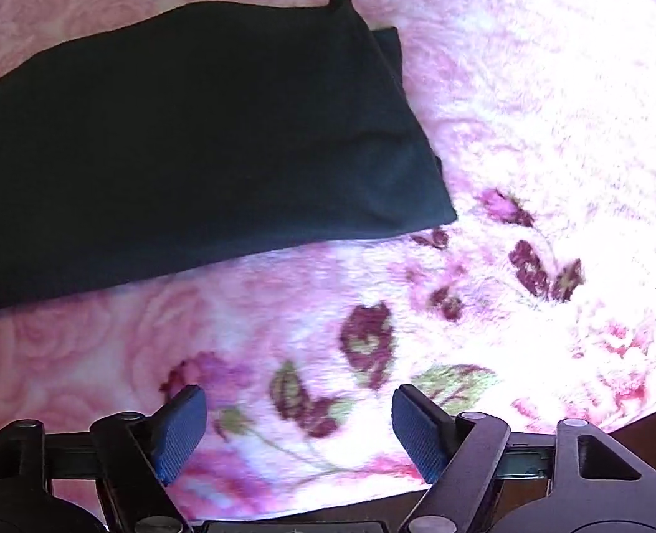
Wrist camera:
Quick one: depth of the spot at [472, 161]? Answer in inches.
Roughly 14.8 inches

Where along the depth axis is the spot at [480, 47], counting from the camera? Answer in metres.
Roughly 0.437 metres

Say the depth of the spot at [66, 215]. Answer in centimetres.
Roughly 32.8 centimetres

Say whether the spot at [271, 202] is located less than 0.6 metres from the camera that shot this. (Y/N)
Y

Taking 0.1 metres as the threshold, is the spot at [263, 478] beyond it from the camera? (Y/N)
Y

